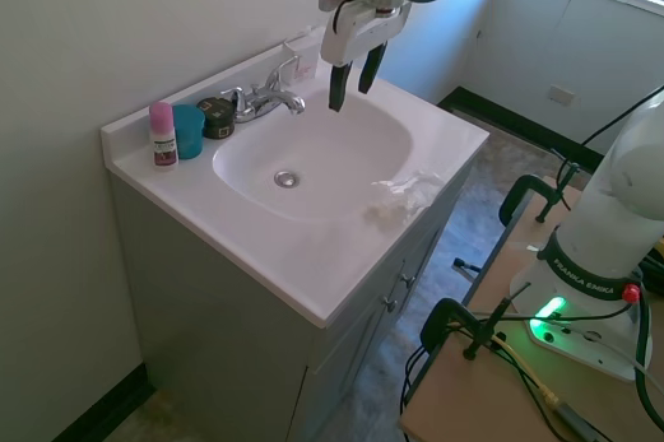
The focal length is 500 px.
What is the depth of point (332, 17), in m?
0.667
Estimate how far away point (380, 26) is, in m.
0.738
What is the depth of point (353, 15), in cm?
65.8
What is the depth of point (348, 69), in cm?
73.8
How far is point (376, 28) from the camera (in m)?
0.731
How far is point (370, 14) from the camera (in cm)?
68.9
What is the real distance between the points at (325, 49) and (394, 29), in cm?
16.1
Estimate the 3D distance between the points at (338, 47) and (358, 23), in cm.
4.3
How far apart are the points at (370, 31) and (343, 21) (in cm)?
7.2
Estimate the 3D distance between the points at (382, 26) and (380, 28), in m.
0.007
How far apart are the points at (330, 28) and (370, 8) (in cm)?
6.5
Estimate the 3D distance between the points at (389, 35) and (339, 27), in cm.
14.7
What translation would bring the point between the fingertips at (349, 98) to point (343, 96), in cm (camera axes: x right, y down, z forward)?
-1.5, 0.5, -5.4
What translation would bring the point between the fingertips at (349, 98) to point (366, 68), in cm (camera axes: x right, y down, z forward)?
2.8, -5.1, 0.2
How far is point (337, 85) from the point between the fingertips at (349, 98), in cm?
7.0
